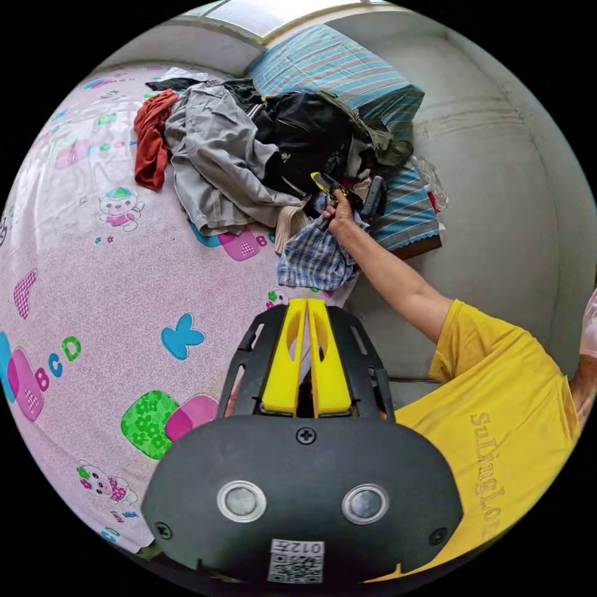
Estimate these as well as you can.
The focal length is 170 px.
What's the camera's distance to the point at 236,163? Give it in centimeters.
38.0 cm.
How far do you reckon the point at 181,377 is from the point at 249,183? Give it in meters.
0.521 m.
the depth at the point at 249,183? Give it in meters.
0.422 m.
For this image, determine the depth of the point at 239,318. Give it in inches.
16.4 in.
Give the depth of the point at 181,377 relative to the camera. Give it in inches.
10.9 in.
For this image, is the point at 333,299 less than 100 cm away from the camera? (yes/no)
Yes.
